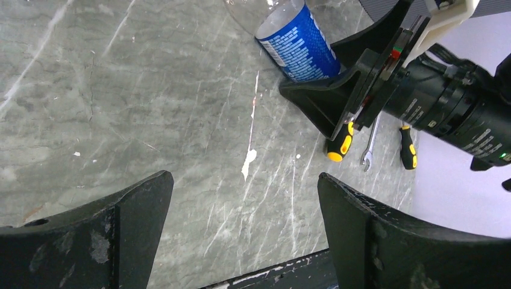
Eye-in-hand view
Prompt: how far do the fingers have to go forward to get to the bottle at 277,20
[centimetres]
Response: 16.0 cm along the approach axis.

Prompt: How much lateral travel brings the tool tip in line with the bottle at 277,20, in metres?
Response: 0.025 m right.

